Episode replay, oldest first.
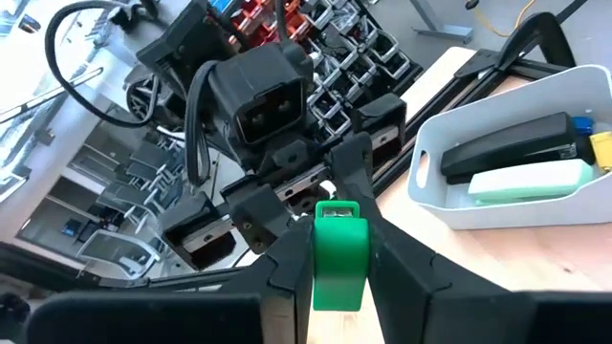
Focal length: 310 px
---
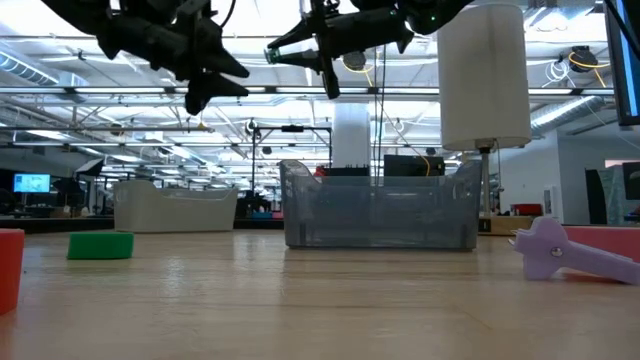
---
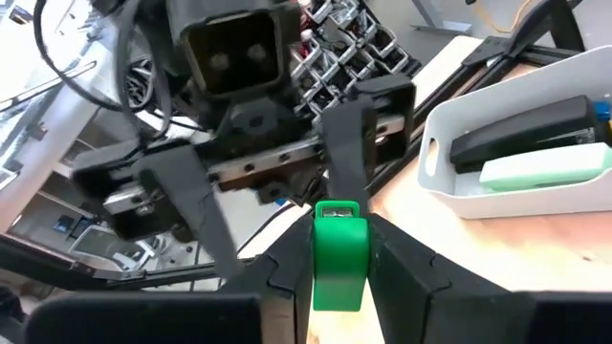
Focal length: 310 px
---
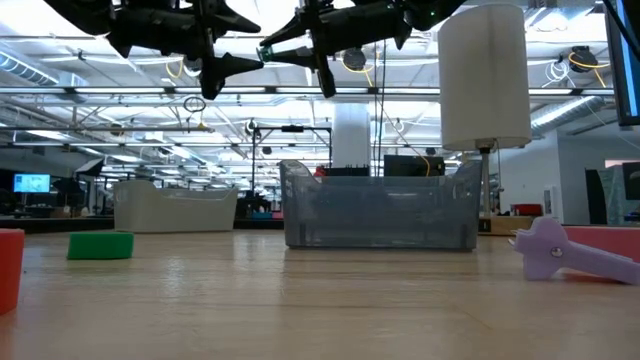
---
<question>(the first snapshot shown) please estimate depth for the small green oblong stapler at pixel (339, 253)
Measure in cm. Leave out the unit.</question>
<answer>9.5</answer>
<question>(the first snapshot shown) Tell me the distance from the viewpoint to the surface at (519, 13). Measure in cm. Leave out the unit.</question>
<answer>165.8</answer>
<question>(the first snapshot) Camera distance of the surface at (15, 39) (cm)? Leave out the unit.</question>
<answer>351.2</answer>
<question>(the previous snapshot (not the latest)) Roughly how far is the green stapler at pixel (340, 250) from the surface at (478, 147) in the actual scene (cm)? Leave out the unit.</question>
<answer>33.9</answer>
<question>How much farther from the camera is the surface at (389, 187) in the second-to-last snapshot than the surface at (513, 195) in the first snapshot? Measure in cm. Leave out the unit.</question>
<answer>18.6</answer>
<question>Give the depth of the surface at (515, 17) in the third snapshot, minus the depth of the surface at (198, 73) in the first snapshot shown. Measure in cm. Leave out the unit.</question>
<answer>144.1</answer>
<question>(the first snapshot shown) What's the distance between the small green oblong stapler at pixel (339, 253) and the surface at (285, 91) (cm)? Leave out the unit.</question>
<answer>10.9</answer>
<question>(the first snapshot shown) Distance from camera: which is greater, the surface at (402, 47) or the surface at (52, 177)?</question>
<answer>surface at (52, 177)</answer>
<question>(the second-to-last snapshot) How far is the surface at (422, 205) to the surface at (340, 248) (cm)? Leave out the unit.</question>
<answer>38.0</answer>
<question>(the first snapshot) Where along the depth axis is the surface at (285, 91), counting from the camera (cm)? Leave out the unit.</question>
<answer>17.4</answer>
